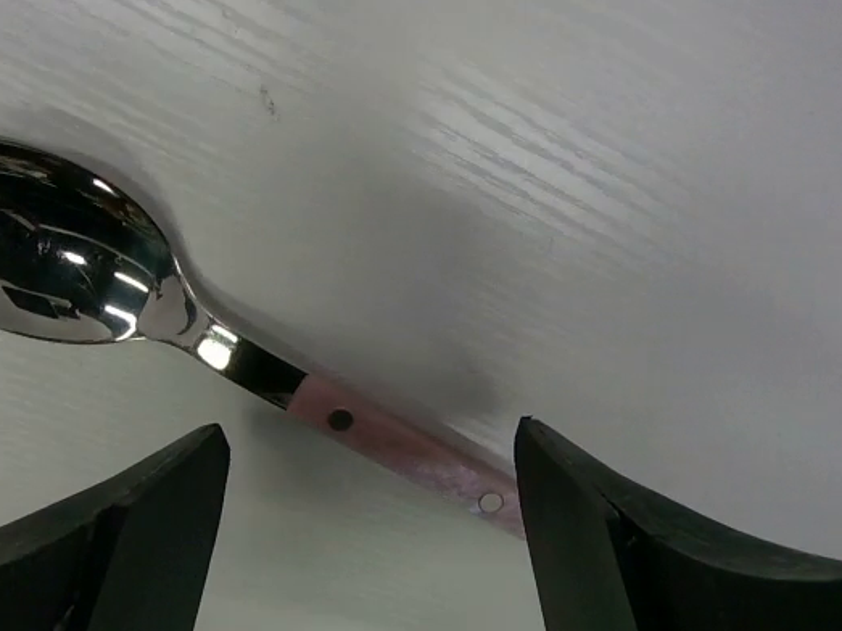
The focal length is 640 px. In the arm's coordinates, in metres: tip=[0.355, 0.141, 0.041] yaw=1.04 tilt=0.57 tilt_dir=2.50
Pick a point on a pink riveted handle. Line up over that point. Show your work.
Pink riveted handle: pixel (390, 445)
Spot straight below the gripper: (368, 416)
Error right in the picture ≈ 0.005 m
Error up in the picture ≈ -0.007 m
Picture right, in the arm's axes = (cos(yaw), sin(yaw)) = (cos(1.04), sin(1.04)) = (0.506, 0.862)
Picture up, in the arm's axes = (-sin(yaw), cos(yaw)) = (-0.862, 0.506)
Move = error right * picture right + error up * picture up = 0.005 * (0.506, 0.862) + (-0.007) * (-0.862, 0.506) = (0.009, 0.001) m
Target = tip + move = (0.355, 0.141) + (0.009, 0.001) = (0.364, 0.142) m
Distance to move = sqrt(0.009^2 + 0.001^2) = 0.009 m
Lined up already (within 0.02 m)? 0.009 < 0.02, so yes
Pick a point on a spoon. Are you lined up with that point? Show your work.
Spoon: pixel (28, 259)
Spot straight below the gripper: (368, 416)
Error right in the picture ≈ -0.070 m
Error up in the picture ≈ 0.044 m
Picture right, in the arm's axes = (cos(yaw), sin(yaw)) = (cos(1.04), sin(1.04)) = (0.506, 0.862)
Picture up, in the arm's axes = (-sin(yaw), cos(yaw)) = (-0.862, 0.506)
Move = error right * picture right + error up * picture up = -0.070 * (0.506, 0.862) + 0.044 * (-0.862, 0.506) = (-0.073, -0.038) m
Target = tip + move = (0.355, 0.141) + (-0.073, -0.038) = (0.282, 0.103) m
Distance to move = sqrt((-0.073)^2 + (-0.038)^2) = 0.082 m
Lined up (within 0.02 m)? 0.082 >= 0.02, so no
